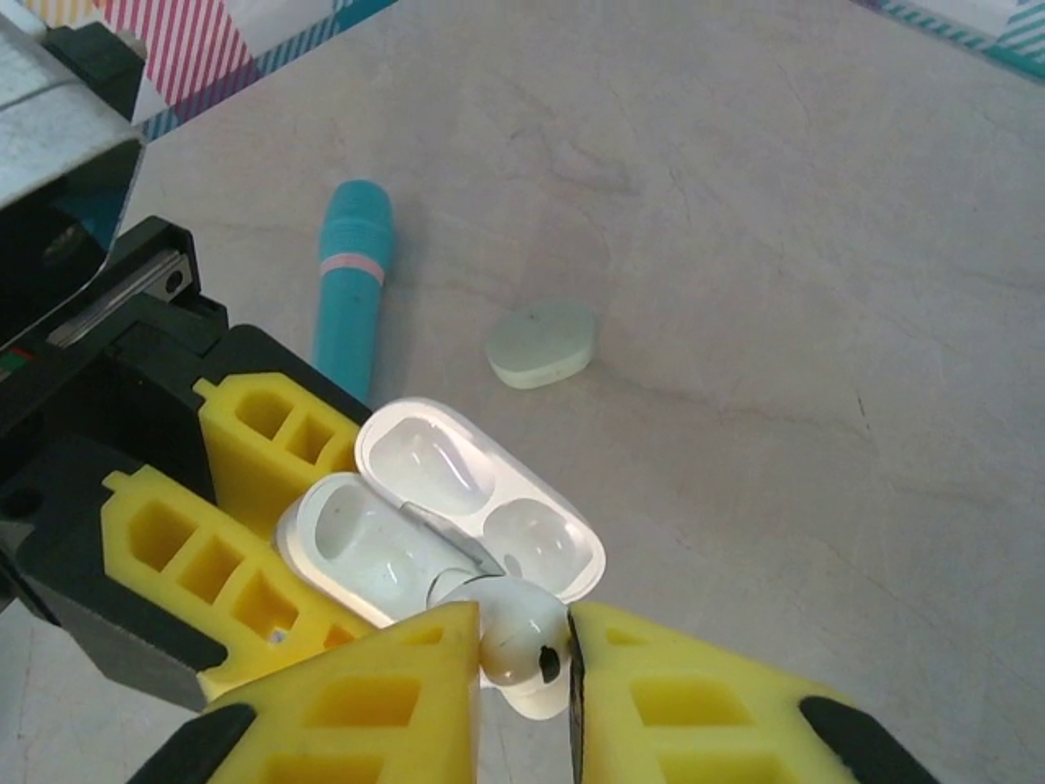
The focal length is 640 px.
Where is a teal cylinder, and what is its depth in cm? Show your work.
Position in the image: (351, 276)
Opposite edges: (321, 285), (382, 293)
Apparent size = √((382 - 321)² + (293 - 285)²) = 62 px
True size ≈ 3.5 cm
Depth = focal length × true size / apparent size = 640 × 3.5 / 62 = 36.1 cm
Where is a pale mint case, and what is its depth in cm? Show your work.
Position in the image: (542, 343)
Opposite edges: (488, 362), (595, 326)
Apparent size = √((595 - 488)² + (362 - 326)²) = 113 px
True size ≈ 5.9 cm
Depth = focal length × true size / apparent size = 640 × 5.9 / 113 = 33.4 cm
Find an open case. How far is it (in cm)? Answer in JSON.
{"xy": [428, 520], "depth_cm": 13.1}
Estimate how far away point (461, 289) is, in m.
0.40
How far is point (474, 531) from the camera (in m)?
0.13
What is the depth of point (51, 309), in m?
0.12
